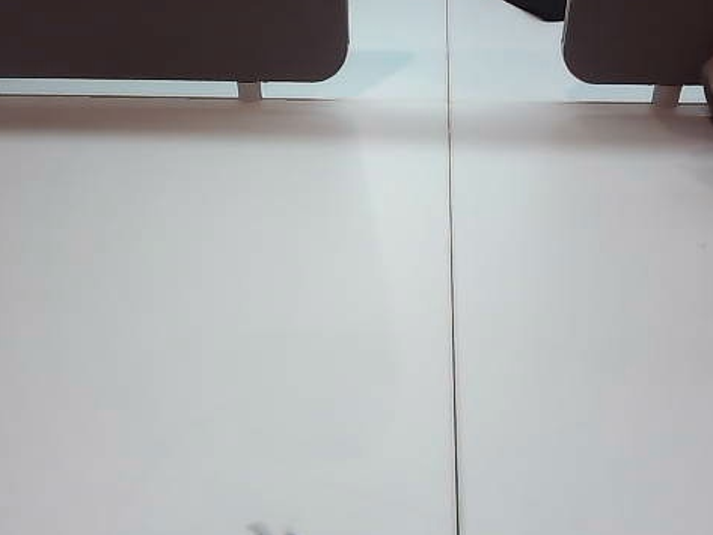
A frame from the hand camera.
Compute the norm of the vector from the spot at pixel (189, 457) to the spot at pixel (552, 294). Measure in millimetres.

Approx. 218 millimetres

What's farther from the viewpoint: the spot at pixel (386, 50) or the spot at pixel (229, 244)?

The spot at pixel (386, 50)

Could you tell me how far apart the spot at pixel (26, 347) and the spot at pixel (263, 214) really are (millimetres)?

Approx. 183 millimetres

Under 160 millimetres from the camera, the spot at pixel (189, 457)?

Nope

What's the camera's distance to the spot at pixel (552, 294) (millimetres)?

Approx. 391 millimetres

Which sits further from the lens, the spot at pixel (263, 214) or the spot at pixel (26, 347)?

The spot at pixel (263, 214)

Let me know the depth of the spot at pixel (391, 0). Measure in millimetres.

Approx. 1120 millimetres

